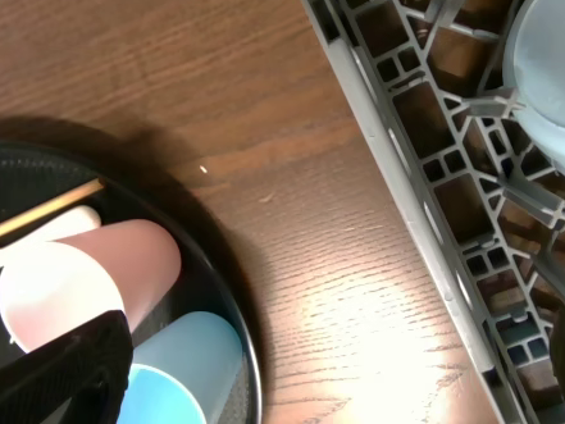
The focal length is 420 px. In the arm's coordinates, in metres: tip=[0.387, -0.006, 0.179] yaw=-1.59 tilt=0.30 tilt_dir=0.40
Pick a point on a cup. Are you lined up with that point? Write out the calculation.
Cup: pixel (82, 276)
Going straight down, the gripper lands at: (375, 199)
Error right in the picture ≈ -0.160 m
Error up in the picture ≈ -0.035 m
Picture right, in the arm's axes = (cos(yaw), sin(yaw)) = (cos(-1.59), sin(-1.59)) = (-0.019, -1.000)
Picture up, in the arm's axes = (-sin(yaw), cos(yaw)) = (1.000, -0.019)
Move = error right * picture right + error up * picture up = -0.160 * (-0.019, -1.000) + (-0.035) * (1.000, -0.019) = (-0.032, 0.161) m
Goal = tip + move = (0.387, -0.006) + (-0.032, 0.161) = (0.355, 0.155) m
Length of the move = sqrt((-0.032)^2 + 0.161^2) = 0.164 m
Lined up (within 0.02 m)? 0.164 >= 0.02, so no
